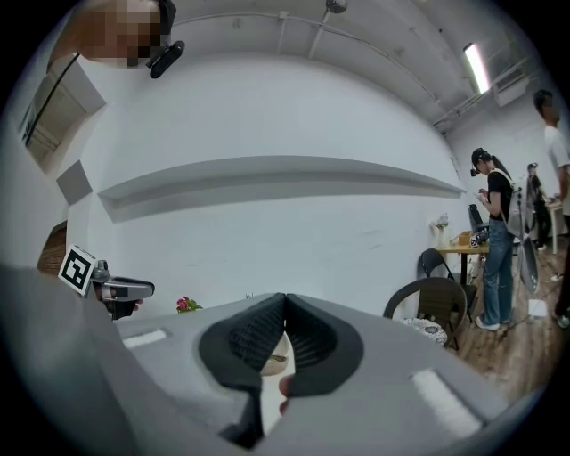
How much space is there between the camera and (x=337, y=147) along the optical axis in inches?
26.37

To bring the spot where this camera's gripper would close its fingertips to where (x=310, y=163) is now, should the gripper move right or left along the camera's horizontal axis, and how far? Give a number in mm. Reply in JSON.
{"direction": "right", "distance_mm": 137}

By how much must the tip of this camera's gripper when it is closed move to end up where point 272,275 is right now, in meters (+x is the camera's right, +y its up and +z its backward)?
(-0.060, -0.195, -0.548)

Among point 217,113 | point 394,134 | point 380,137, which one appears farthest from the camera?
point 394,134

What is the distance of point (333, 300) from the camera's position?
0.703 meters

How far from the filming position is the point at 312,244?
72.3 centimetres

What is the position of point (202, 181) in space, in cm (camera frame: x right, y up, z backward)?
(-45.2, 24.6, -63.9)

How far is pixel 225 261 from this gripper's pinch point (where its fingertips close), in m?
0.597

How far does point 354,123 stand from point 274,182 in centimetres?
75.0

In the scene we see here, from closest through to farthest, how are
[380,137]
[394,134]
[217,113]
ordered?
[217,113] → [380,137] → [394,134]

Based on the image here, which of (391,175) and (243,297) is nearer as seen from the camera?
(243,297)

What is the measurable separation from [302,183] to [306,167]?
9.5cm

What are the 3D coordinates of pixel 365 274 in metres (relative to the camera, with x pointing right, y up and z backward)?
(0.517, -0.314, -0.778)

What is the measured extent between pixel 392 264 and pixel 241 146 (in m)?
1.239

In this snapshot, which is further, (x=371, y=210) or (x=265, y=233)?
(x=371, y=210)

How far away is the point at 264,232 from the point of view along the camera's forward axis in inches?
26.64

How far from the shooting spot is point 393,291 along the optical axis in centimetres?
81.9

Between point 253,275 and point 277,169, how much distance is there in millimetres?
569

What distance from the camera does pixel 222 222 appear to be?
63.7 centimetres

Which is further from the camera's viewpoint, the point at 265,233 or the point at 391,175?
the point at 391,175

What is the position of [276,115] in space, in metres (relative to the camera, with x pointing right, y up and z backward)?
(-0.055, 0.625, -0.628)

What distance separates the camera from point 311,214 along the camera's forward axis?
748 mm

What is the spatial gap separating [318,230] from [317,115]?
725mm

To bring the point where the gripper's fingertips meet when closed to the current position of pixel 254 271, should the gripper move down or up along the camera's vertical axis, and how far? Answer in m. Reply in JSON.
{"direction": "down", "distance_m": 0.168}

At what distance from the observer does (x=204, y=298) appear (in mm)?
563

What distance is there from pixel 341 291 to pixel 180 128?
1.287 m

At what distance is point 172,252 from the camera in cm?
55.9
